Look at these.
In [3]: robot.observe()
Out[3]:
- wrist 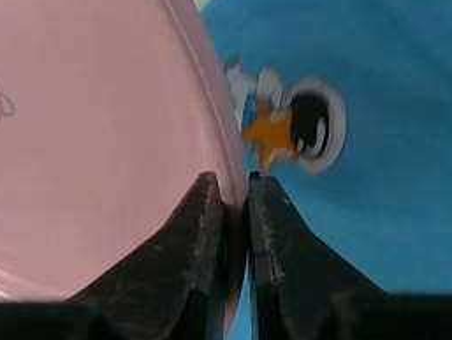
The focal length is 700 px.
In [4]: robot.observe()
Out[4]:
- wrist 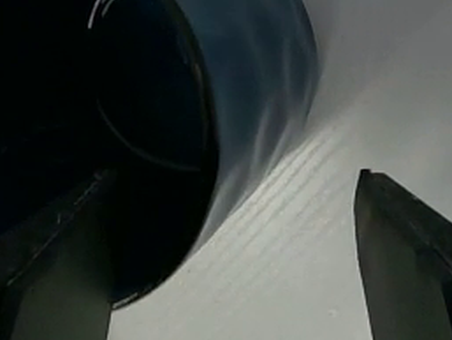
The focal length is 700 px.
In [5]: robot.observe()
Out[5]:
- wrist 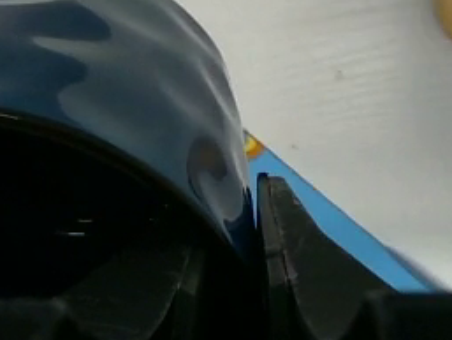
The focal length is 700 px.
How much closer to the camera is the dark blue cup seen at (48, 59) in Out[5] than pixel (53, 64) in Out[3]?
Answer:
5.7 centimetres
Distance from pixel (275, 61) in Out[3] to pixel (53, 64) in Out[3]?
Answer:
around 17.4 centimetres
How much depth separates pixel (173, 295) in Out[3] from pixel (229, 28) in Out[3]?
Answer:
around 25.5 centimetres
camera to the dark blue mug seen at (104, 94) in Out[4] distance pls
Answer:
around 19.6 centimetres
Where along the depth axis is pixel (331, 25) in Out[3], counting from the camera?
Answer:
around 30.4 centimetres
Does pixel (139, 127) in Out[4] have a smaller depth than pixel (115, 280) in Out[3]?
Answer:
nope
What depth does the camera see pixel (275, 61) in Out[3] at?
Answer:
around 32.3 centimetres
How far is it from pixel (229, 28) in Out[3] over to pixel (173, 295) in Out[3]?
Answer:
around 26.9 centimetres
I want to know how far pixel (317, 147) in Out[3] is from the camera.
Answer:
around 31.2 centimetres
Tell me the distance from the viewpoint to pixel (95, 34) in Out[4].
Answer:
around 19.1 centimetres
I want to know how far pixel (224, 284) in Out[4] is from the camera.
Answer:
around 23.6 centimetres
